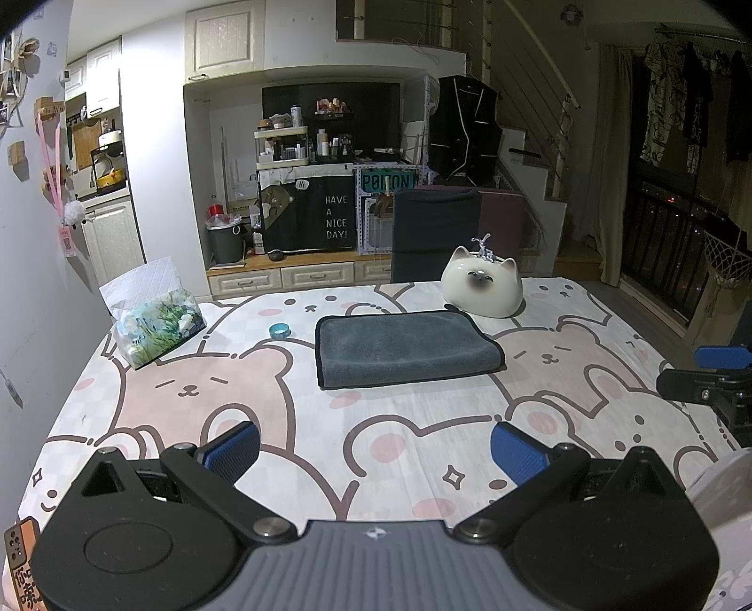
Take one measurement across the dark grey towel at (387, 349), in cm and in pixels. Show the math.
Actual size ~ 30.3 cm
Edge pixels: (315, 354), (495, 342)
Size in the image = sqrt((495 - 315)**2 + (354 - 342)**2) = 180 px
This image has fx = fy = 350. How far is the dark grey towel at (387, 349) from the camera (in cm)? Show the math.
Distance = focal length * actual size / size in the image = 350 * 30.3 / 180 = 58.9 cm
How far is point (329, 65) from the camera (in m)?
1.56
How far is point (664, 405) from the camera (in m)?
0.47
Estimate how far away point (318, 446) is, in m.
0.44
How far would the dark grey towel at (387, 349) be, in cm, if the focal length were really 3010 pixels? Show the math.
Distance = focal length * actual size / size in the image = 3010 * 30.3 / 180 = 506.7 cm
